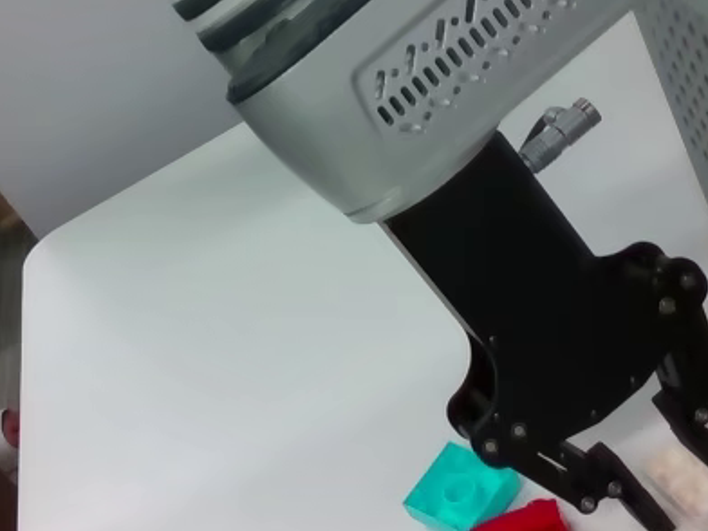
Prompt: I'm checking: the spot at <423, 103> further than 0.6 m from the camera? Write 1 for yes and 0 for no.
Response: 0

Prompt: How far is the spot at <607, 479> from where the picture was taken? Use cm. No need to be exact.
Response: 35 cm.

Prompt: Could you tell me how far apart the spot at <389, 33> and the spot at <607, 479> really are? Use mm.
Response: 171 mm.

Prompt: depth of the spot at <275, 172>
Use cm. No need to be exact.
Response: 65 cm.

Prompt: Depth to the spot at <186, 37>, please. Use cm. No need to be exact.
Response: 72 cm.

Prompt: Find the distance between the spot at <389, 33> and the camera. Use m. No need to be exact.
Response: 0.24 m.

